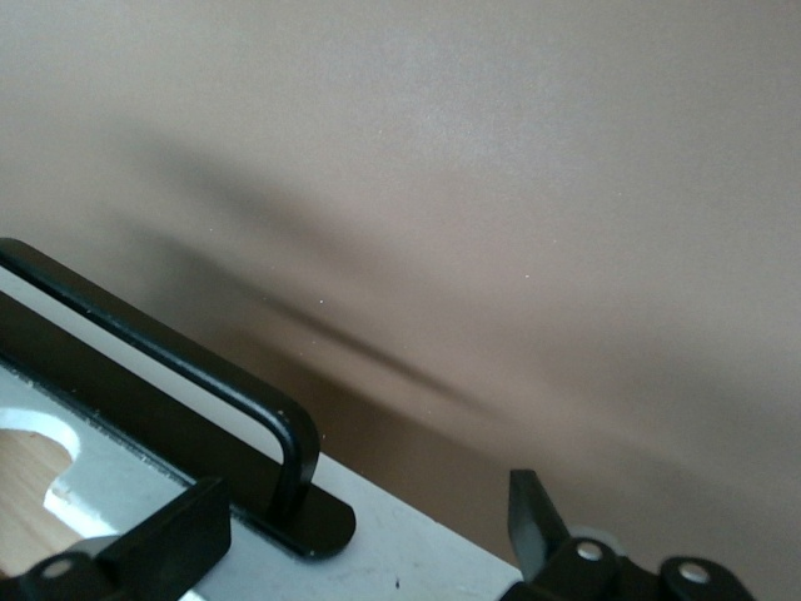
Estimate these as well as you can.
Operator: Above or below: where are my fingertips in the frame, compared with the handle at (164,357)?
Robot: The fingertips appear below the handle at (164,357) in the frame.
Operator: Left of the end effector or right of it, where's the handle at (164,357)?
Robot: The handle at (164,357) lies to the gripper's left.
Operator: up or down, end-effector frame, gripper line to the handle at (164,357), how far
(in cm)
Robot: On the wrist cam picture, the handle at (164,357) is away from where the fingers aim, vertically, by 4.4cm up.
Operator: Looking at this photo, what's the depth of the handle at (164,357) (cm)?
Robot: Measured from the camera, the handle at (164,357) is 14.9cm away.
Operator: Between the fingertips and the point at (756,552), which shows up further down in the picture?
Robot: The point at (756,552) is further down in the picture.
